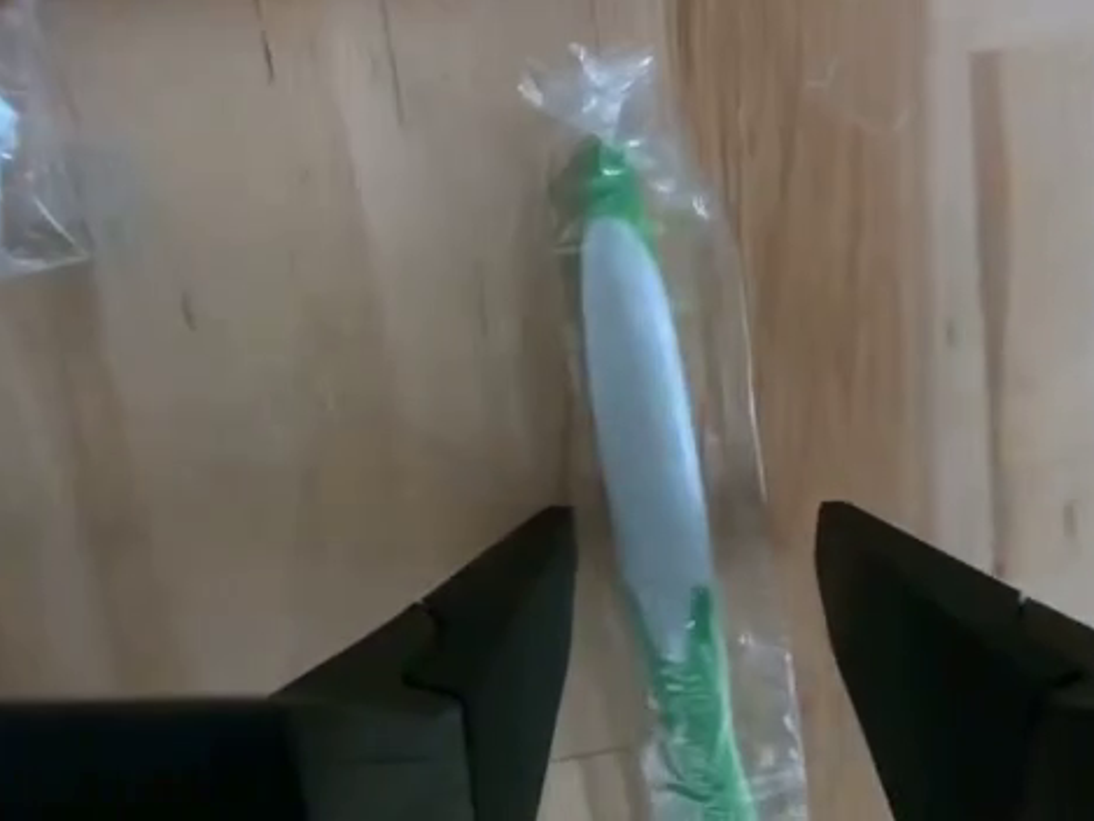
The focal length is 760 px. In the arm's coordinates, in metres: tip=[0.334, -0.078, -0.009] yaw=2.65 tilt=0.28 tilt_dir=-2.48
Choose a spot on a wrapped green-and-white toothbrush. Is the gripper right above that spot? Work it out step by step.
Wrapped green-and-white toothbrush: pixel (647, 486)
Spot straight below the gripper: (707, 531)
Offset right in the image ≈ -0.010 m
Offset up in the image ≈ 0.008 m
Image right, in the arm's axes = (cos(yaw), sin(yaw)) = (cos(2.65), sin(2.65)) = (-0.882, 0.472)
Image up, in the arm's axes = (-sin(yaw), cos(yaw)) = (-0.472, -0.882)
Move = offset right × image right + offset up × image up = -0.010 × (-0.882, 0.472) + 0.008 × (-0.472, -0.882) = (0.005, -0.012) m
Target = tip + move = (0.334, -0.078) + (0.005, -0.012) = (0.339, -0.090) m
Distance to move = √(0.005² + (-0.012)²) = 0.013 m
Lined up (within 0.02 m)? 0.013 < 0.02, so yes
